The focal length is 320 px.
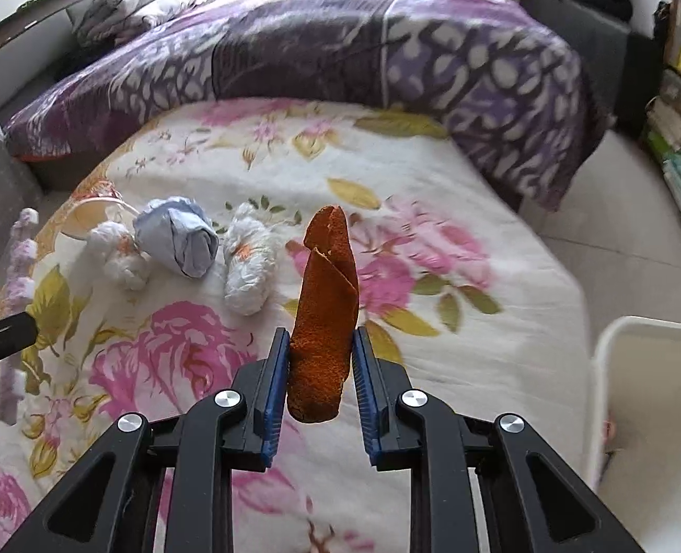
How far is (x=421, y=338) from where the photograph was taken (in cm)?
18.6

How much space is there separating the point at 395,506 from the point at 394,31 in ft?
1.532

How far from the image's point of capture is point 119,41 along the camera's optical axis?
3.155 ft

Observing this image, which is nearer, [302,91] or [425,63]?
[425,63]

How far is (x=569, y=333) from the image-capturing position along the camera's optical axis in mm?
173

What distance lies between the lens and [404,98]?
0.357 metres

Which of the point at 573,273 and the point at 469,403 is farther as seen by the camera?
the point at 573,273

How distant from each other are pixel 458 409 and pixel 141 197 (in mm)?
346

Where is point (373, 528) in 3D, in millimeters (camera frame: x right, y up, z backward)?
(19, -131, -129)

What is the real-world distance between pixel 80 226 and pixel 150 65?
0.419m

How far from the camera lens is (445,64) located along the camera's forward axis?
0.317 meters

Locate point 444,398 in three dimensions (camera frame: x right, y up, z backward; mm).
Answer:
(58, -68, -164)

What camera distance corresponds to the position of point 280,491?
14.4cm

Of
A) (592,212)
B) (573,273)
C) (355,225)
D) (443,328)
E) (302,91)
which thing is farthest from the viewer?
(592,212)

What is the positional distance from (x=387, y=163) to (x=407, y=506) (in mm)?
262

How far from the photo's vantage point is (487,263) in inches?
8.33

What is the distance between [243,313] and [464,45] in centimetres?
38.9

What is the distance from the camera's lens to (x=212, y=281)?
0.741 feet

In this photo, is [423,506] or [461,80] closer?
[423,506]

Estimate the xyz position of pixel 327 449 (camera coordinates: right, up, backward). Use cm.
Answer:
(-0.6, -9.3, -15.6)

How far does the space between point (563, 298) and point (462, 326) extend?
0.084 meters

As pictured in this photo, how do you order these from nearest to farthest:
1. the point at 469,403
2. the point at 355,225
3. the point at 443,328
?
the point at 469,403 < the point at 443,328 < the point at 355,225

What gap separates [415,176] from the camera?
0.267 meters
